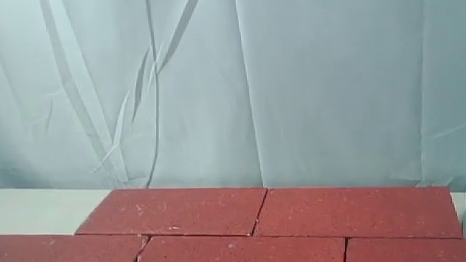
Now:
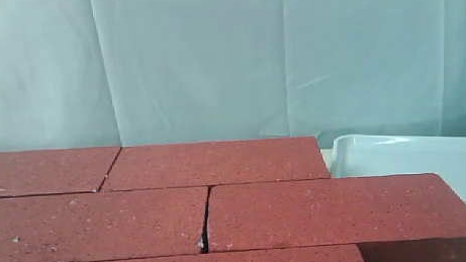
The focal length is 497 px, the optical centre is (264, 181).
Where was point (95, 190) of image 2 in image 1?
[248, 234]
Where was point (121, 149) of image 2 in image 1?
[267, 191]
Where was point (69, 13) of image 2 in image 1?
[227, 70]
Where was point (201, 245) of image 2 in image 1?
out of view
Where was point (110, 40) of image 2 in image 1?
[260, 92]
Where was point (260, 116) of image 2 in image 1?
[392, 159]
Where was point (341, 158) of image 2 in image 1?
out of view
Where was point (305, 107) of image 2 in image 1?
[438, 152]
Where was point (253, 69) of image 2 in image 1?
[388, 117]
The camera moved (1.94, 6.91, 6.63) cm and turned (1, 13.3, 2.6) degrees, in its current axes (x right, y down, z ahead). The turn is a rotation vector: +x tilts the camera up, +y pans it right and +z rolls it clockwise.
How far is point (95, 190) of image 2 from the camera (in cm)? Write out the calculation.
Same point in image 1: (248, 234)
Lens distortion: small
With the camera's turn undone = (248, 234) rotated by (-1, -13.3, -2.6) degrees = (132, 248)
Parallax in y = 248 - 190 = 58 px
Pixels from centre = 248 - 181 = 67 px
Depth = (focal length * move down - pixels from centre * move ahead) / parallax = (497 * 6.91 - 67 * 6.63) / 58 = (3434.27 - 444.21) / 58 = 2990.06 / 58 = 51.6 cm
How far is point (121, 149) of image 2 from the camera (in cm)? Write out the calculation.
Same point in image 1: (267, 191)
Lens distortion: small
With the camera's turn undone = (267, 191) rotated by (-1, -13.3, -2.6) degrees = (150, 203)
Parallax in y = 203 - 149 = 54 px
Pixels from centre = 203 - 181 = 22 px
Depth = (focal length * move down - pixels from centre * move ahead) / parallax = (497 * 6.91 - 22 * 6.63) / 54 = (3434.27 - 145.86) / 54 = 3288.41 / 54 = 60.9 cm
